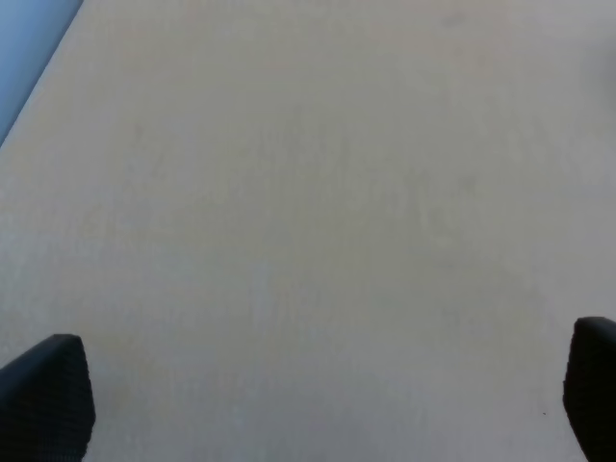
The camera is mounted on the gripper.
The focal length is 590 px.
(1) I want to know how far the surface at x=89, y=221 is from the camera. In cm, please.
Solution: 41.6cm.
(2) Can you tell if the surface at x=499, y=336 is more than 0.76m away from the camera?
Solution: No.
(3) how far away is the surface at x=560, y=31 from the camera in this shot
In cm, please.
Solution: 55.9cm.
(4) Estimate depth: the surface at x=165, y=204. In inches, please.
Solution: 16.8in.
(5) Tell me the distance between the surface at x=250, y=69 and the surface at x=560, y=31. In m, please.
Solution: 0.296m.
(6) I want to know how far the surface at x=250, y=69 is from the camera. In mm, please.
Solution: 507mm.
